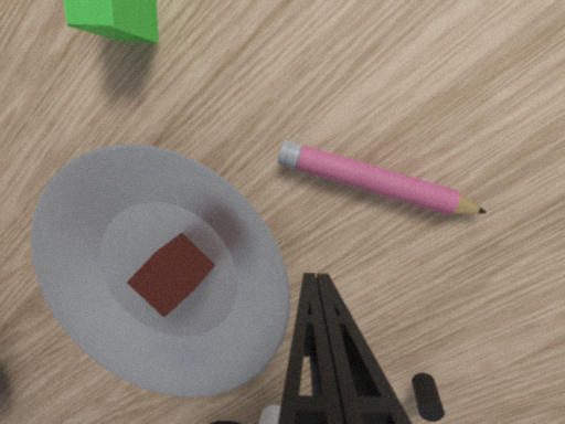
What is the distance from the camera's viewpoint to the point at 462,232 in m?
0.21

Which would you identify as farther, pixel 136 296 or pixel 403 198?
pixel 136 296

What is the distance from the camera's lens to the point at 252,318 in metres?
0.25

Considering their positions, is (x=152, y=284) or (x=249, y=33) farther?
(x=152, y=284)

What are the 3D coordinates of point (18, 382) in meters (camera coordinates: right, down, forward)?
(-0.289, 0.186, 0.349)

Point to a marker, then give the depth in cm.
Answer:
[375,179], 19.4 cm

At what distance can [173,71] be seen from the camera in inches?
8.40

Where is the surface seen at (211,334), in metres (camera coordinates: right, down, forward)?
(-0.060, 0.103, 0.269)

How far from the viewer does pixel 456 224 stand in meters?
0.21

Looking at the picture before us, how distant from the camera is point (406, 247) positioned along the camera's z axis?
0.719 ft

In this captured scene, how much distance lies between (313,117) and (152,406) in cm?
31.6

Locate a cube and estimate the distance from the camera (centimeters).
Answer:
(171, 274), 21.4 centimeters

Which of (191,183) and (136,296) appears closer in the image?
(191,183)

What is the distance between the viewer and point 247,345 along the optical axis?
0.25m

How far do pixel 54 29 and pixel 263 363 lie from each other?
0.28 metres

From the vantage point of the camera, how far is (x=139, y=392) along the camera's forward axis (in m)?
0.32

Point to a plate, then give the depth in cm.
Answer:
(120, 232), 25.7 cm

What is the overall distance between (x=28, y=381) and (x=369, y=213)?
1.315 feet

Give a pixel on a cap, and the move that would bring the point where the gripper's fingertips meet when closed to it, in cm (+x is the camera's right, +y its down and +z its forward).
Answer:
[427,398], offset (9.0, 10.6, 11.0)

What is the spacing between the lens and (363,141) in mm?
204

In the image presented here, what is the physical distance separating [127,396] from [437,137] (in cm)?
36.4
